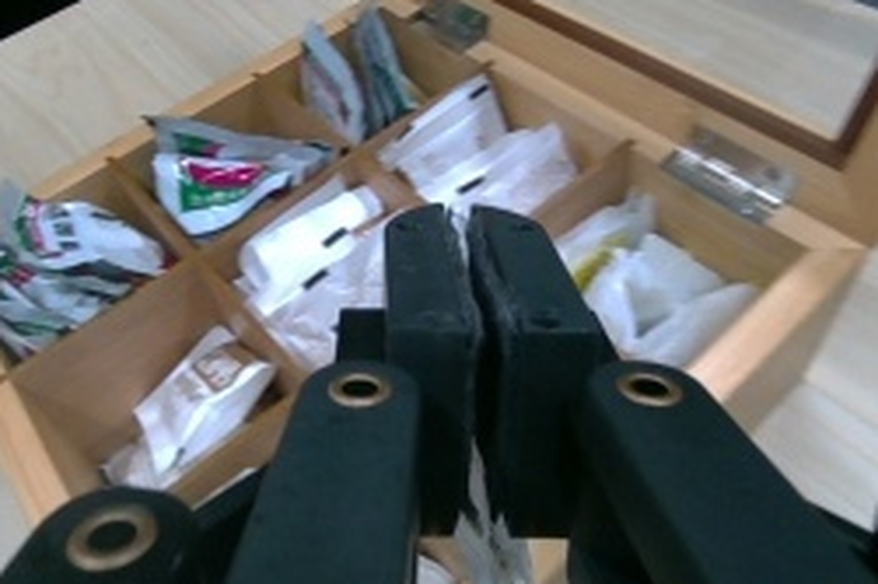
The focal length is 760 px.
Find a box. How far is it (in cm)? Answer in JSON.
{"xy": [781, 183], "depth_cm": 23.9}
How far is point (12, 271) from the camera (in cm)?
28.1
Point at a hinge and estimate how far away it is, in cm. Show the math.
Location: (715, 162)
Endpoints: (680, 150), (783, 201)
Apparent span = sqrt((783 - 680)**2 + (201 - 150)**2) = 115 px
Physical span ~ 3.6 cm
Depth = focal length * physical span / apparent span = 760 * 3.6 / 115 = 23.8 cm
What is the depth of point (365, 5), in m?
0.35
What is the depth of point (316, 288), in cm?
24.8
